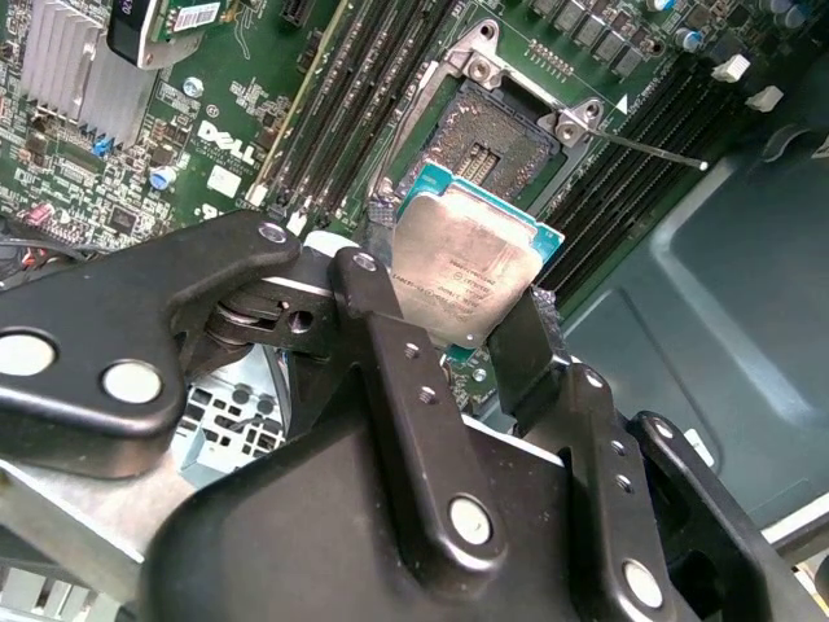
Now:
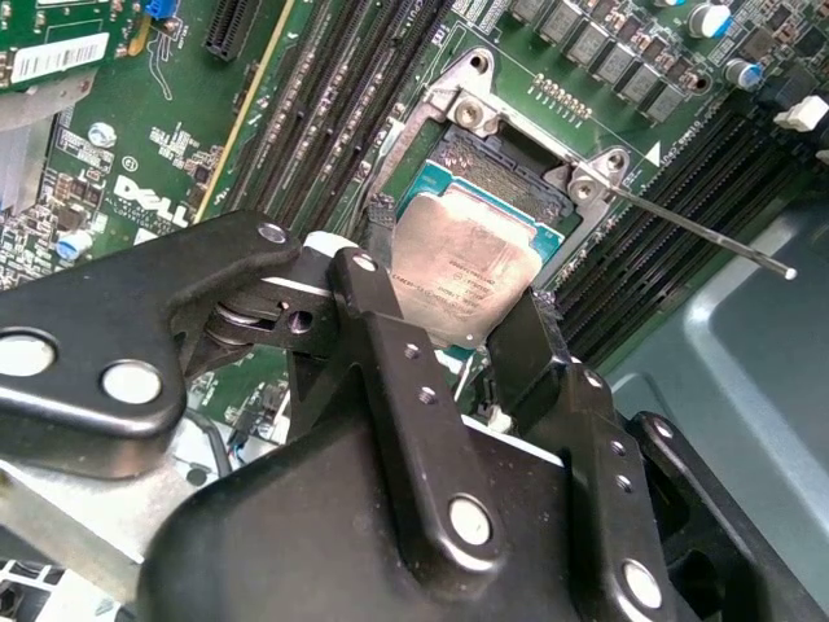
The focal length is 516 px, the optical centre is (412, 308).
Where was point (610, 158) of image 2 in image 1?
[588, 108]
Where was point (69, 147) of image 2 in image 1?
[166, 97]
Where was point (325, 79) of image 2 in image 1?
[369, 43]
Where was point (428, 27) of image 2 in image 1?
[449, 3]
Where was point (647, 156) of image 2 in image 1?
[617, 105]
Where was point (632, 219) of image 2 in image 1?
[607, 156]
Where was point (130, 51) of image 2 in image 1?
[226, 18]
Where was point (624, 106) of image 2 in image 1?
[599, 66]
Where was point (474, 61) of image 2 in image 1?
[483, 30]
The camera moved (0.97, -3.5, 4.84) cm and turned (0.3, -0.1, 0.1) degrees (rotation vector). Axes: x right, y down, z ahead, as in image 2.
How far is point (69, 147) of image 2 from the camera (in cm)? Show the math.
Match in image 1: (166, 97)
Lens distortion: small
Corrected for the turn = (166, 97) rotated by (-0.3, 0.1, -0.1) degrees = (167, 101)
Shift in x = 167 - 69 = 98 px
Pixels from centre = 167 - 412 = -245 px
Depth = (focal length * move right - pixels from centre * move ahead) / shift = (516 * 0.97 - (-245) * 4.84) / 98 = (500.52 - (-1185.8)) / 98 = 1686.32 / 98 = 17.2 cm
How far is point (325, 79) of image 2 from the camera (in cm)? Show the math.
Match in image 1: (369, 43)
Lens distortion: small
Corrected for the turn = (369, 43) rotated by (-0.3, 0.1, -0.1) degrees = (370, 47)
Shift in x = 370 - 325 = 45 px
Pixels from centre = 370 - 412 = -42 px
Depth = (focal length * move right - pixels from centre * move ahead) / shift = (516 * 0.97 - (-42) * 4.84) / 45 = (500.52 - (-203.28)) / 45 = 703.8 / 45 = 15.6 cm
